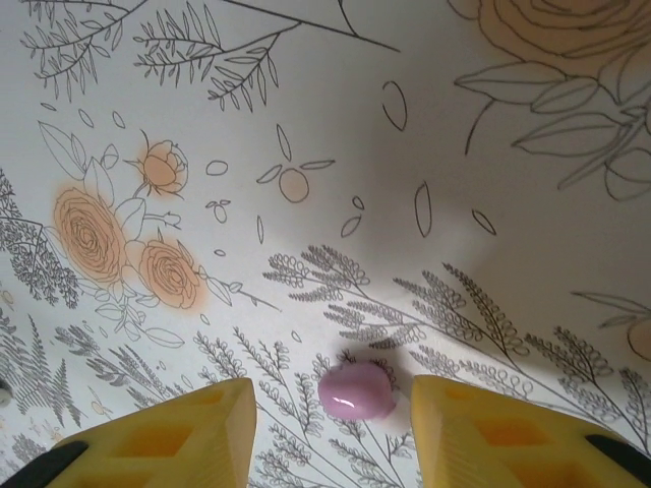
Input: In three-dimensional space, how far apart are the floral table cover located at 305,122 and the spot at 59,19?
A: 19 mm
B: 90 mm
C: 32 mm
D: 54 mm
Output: B
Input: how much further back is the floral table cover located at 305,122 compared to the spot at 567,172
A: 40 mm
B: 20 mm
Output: B
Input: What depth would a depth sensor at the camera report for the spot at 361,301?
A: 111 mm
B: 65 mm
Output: A
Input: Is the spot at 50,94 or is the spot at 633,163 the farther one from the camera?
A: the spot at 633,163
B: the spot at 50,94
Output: B
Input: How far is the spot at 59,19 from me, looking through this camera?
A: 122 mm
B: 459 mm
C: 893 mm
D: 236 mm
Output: A
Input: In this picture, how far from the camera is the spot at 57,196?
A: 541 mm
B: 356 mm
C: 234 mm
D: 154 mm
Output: D
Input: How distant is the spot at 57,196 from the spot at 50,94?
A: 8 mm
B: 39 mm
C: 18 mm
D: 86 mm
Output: B
